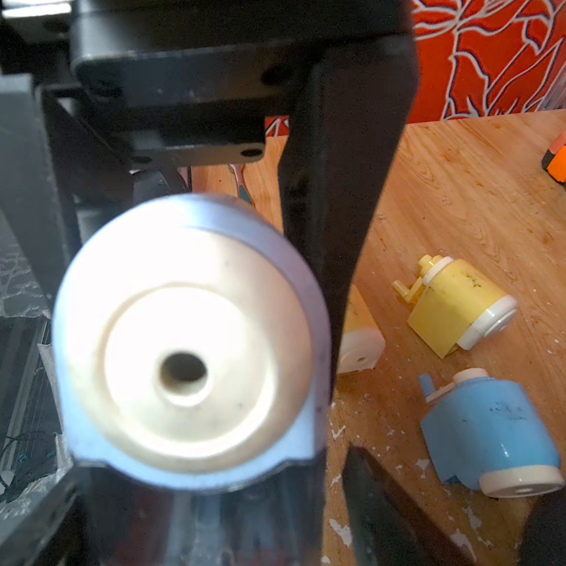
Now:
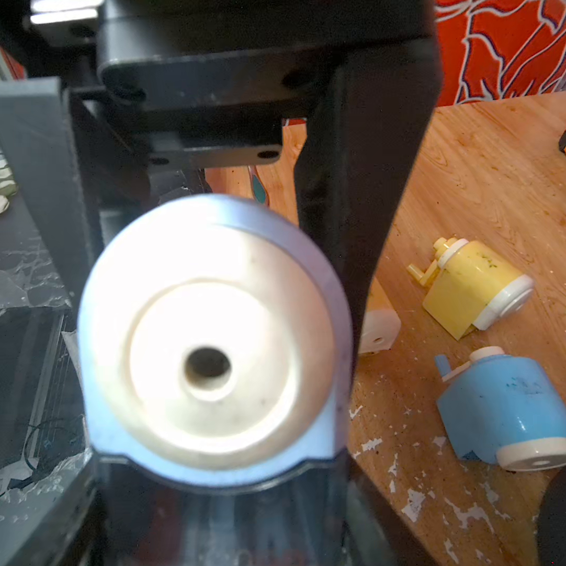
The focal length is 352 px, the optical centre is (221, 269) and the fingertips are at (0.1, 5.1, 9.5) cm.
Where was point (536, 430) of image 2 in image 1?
[519, 457]
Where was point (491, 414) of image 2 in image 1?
[475, 439]
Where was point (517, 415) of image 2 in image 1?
[501, 441]
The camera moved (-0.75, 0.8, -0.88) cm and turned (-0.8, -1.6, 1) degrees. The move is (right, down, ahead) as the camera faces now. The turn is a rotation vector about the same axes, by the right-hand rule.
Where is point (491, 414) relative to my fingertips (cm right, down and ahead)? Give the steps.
In image 1: (475, 439)
Lens distortion: small, but non-square pixels can throw off triangulation
Estimated depth ≈ 26.0 cm
Right of the camera ≈ 20.1 cm
Down from the camera ≈ 10.0 cm
Offset = (right, down, depth) - fingertips = (20.1, 10.0, 26.0) - (0.1, 5.1, 9.5) = (20.0, 4.9, 16.5) cm
Between the fingers? no
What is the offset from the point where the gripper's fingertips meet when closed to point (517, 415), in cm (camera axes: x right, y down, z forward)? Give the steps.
In image 1: (501, 441)
Lens distortion: small, but non-square pixels can throw off triangulation
Estimated depth ≈ 24.8 cm
Right of the camera ≈ 21.0 cm
Down from the camera ≈ 9.6 cm
Offset = (right, down, depth) - fingertips = (21.0, 9.6, 24.8) - (0.1, 5.1, 9.5) = (20.9, 4.5, 15.3) cm
Between the fingers? no
